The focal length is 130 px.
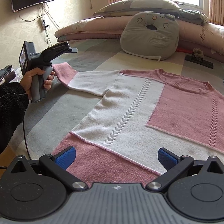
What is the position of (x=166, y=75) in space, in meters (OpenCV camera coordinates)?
(0.205, -0.141, 0.442)

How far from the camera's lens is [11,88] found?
0.846ft

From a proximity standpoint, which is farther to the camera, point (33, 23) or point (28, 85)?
point (33, 23)

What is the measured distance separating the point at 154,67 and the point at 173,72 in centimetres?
8.7

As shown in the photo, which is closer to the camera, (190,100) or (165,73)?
(190,100)

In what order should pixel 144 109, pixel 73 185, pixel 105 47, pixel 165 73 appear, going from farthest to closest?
pixel 105 47, pixel 165 73, pixel 144 109, pixel 73 185

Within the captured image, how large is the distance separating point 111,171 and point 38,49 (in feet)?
6.302

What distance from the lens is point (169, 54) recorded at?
52.8 centimetres

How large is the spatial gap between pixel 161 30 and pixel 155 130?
541 millimetres

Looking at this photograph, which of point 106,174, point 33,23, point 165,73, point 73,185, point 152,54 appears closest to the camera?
point 73,185

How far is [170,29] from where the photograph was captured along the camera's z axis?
505 mm

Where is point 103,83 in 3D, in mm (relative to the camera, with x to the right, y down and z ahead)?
(-30, -101, 443)

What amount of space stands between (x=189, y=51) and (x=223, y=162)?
668mm

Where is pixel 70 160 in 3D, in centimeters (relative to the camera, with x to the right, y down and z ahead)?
(-4.1, 4.7, 11.5)

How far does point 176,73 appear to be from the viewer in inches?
17.67

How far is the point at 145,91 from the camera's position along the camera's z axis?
1.275 feet

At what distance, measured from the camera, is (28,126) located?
1.172 ft

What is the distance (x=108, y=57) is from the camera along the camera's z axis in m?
0.616

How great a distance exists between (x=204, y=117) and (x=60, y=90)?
0.483 m

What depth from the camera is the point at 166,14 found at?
0.524 meters

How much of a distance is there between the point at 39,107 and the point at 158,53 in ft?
1.811

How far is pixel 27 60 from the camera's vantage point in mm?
271

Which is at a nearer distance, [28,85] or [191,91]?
[28,85]
